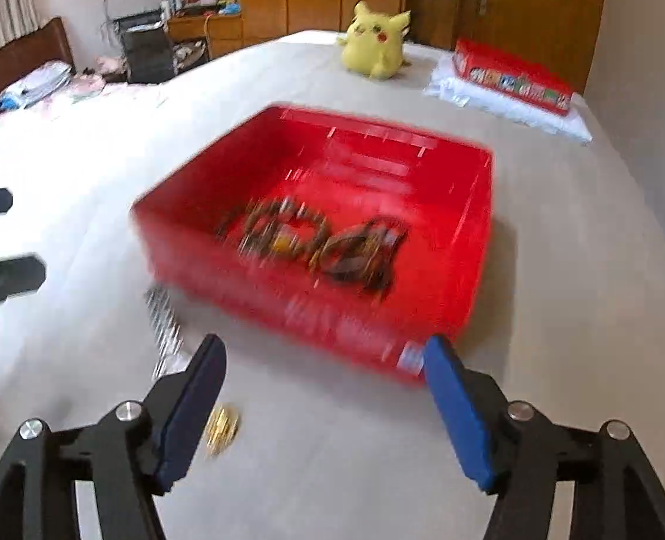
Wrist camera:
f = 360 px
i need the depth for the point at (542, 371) About 23.2 centimetres.
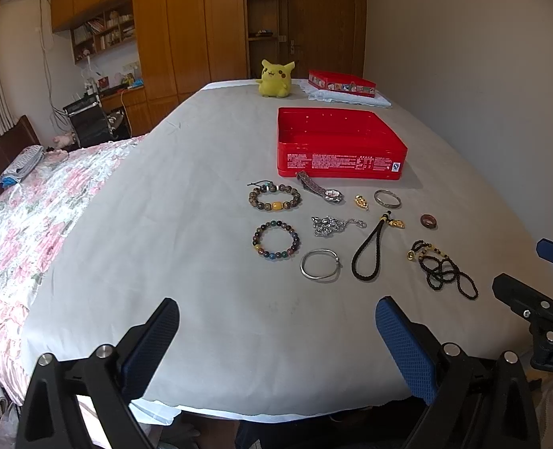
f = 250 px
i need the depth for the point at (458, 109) About 104.3 centimetres.
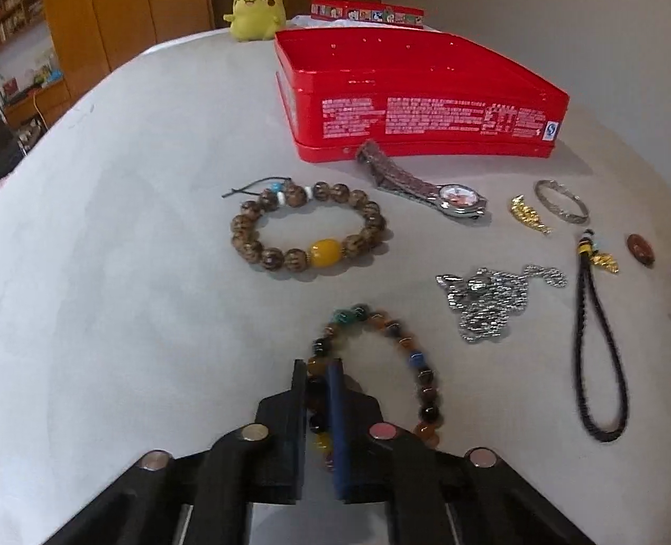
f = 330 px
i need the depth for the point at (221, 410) About 11.2 centimetres.
